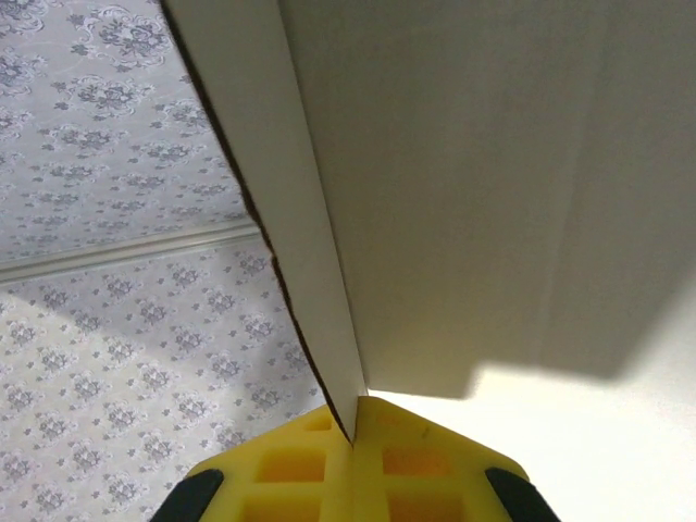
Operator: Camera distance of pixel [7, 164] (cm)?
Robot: 49 centimetres
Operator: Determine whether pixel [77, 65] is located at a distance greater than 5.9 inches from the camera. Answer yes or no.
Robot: yes
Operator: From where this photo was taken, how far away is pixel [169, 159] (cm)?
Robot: 54 centimetres
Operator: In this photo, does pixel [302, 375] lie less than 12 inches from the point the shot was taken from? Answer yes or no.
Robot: no
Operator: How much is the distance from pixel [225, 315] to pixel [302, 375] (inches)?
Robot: 7 inches
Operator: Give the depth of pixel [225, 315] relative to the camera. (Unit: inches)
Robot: 29 inches
